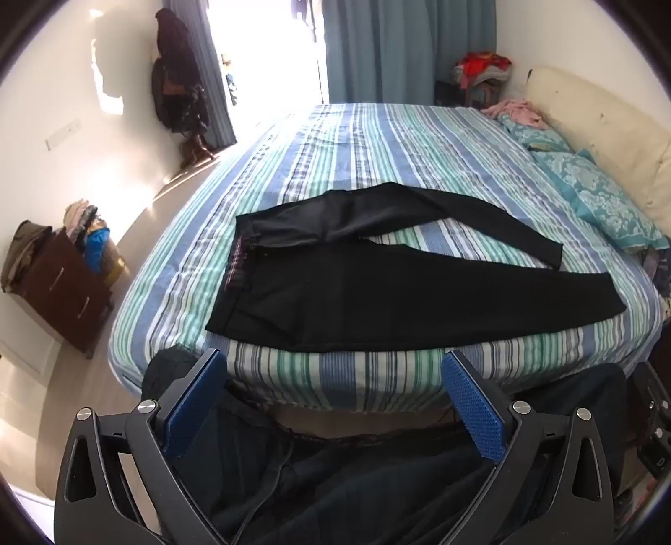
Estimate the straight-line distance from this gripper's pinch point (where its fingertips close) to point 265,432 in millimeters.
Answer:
258

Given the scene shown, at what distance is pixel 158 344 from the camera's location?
41.2 centimetres

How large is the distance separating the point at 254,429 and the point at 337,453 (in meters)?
0.144

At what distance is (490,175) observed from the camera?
80.1 cm

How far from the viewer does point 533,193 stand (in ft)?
2.334

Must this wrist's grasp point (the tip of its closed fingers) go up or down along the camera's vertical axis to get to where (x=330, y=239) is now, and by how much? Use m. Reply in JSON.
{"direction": "up", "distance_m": 0.114}

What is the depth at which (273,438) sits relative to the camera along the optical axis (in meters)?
0.299

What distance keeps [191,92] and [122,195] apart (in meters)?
1.118

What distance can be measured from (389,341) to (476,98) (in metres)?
2.660

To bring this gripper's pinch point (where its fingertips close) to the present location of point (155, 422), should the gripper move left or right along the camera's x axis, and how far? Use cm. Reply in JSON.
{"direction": "left", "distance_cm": 5.6}

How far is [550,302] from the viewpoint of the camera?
39.2cm

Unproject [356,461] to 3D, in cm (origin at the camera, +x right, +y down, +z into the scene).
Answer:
(3.5, 27.2, 31.5)

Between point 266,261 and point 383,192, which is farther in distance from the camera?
point 383,192

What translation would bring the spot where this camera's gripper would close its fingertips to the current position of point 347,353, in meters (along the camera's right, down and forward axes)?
(0.022, 0.080, 0.253)

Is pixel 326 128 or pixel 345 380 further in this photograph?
pixel 326 128

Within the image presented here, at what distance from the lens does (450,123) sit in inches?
48.29

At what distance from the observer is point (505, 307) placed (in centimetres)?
40.1

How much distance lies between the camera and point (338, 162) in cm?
85.3

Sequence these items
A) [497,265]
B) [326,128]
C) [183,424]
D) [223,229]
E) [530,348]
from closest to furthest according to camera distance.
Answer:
[183,424], [530,348], [497,265], [223,229], [326,128]

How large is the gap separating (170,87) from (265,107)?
1481 mm

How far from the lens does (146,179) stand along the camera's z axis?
1.792m

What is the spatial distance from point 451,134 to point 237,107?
2769 millimetres

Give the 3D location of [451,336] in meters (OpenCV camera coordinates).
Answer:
(0.189, 0.093, 0.379)

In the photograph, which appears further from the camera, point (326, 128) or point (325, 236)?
point (326, 128)

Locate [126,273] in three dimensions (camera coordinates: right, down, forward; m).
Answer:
(-1.348, -0.030, 1.300)

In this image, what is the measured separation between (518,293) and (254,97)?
3590 mm

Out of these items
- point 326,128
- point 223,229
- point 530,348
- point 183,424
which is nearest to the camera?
point 183,424
